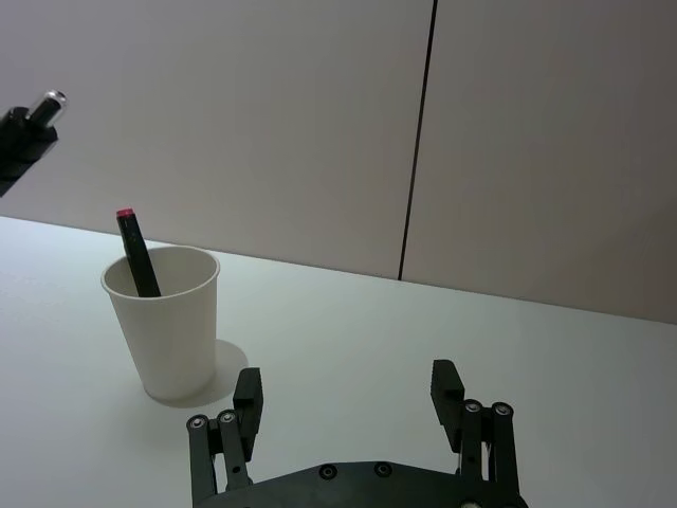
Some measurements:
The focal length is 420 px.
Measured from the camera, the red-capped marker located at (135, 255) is 33 centimeters away.
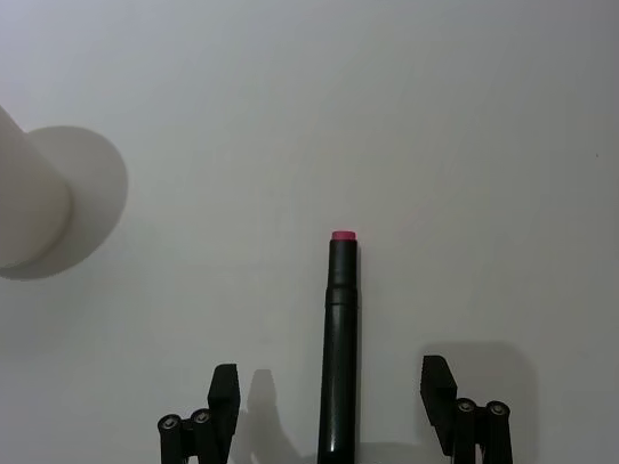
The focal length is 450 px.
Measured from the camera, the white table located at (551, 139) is 26 centimeters away.
